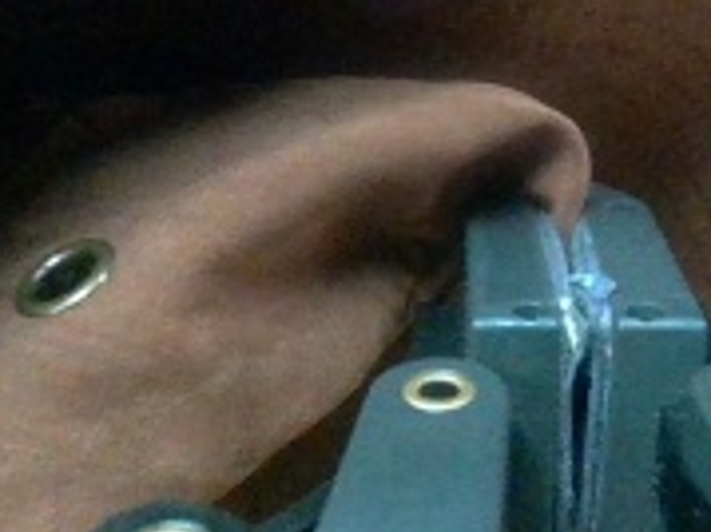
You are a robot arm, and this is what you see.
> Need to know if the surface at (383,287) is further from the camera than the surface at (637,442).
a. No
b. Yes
b.
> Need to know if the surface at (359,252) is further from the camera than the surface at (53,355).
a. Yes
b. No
a.
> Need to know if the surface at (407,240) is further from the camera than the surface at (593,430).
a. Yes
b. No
a.
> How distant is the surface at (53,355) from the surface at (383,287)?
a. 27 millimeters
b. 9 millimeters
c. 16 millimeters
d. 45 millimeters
d.
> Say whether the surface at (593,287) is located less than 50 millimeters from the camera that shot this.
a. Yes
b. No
b.
